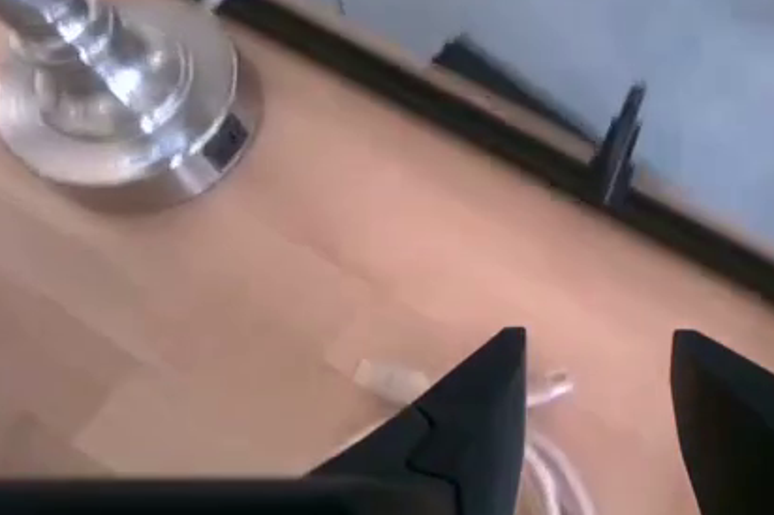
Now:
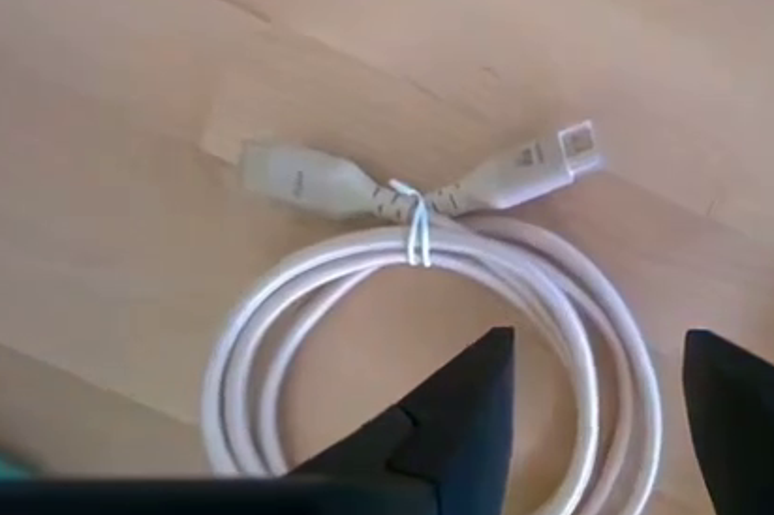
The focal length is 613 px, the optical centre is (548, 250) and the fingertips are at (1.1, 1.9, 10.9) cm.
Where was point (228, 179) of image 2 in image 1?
[340, 383]
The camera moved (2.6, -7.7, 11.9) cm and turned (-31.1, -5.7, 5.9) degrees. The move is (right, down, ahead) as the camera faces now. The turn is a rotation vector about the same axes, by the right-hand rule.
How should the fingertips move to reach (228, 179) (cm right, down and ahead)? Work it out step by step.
Match in image 1: (340, 383)
Lens distortion: small
With the camera's turn undone = (340, 383) rotated by (31.1, 5.7, -5.9) degrees = (400, 60)
Disparity in x = 400 − 228 = 172 px
Pixels from centre = 400 − 548 = -148 px
Depth = (focal length × move right − pixels from centre × move ahead) ÷ disparity = (613 × 2.6 − (-148) × 11.9) ÷ 172 = (1593.8 − (-1761.2)) ÷ 172 = 3355 ÷ 172 = 19.5 cm
Right of the camera = (x − centre x) × depth ÷ focal length = (228 − 548) × 19.5 ÷ 613 = -10.2 cm
Down from the camera = (y − centre y) × depth ÷ focal length = (179 − 250) × 19.5 ÷ 613 = -2.3 cm
Offset = (right, down, depth) − fingertips = (-10.2, -2.3, 19.5) − (1.1, 1.9, 10.9) = (-11.3, -4.2, 8.6) cm
Would the fingertips close on that exact spot? no
